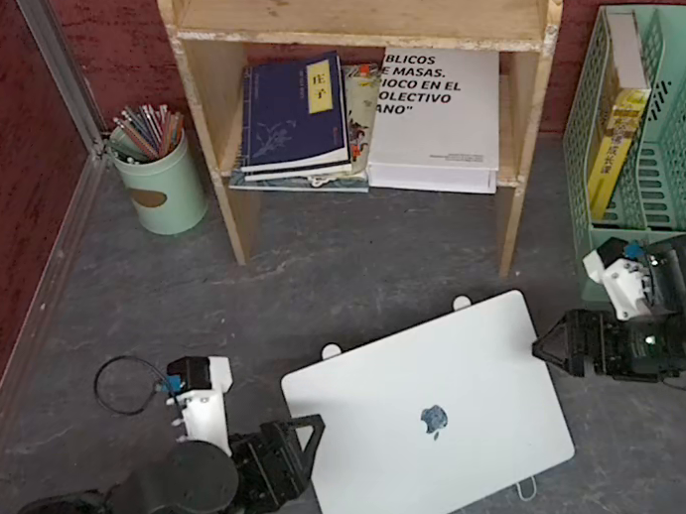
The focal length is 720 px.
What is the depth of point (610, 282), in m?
0.763
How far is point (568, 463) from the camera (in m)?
0.870
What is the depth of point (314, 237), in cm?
110.2
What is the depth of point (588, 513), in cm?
85.0
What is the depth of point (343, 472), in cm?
77.3
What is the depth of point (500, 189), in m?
0.883
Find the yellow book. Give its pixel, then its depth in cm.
(604, 191), 106.5 cm
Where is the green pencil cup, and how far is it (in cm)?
(176, 204), 106.7 cm
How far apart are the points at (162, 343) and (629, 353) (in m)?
0.622
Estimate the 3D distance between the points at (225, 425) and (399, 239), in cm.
52.3
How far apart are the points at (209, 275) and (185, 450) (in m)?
0.559
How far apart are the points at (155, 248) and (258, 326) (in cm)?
22.0
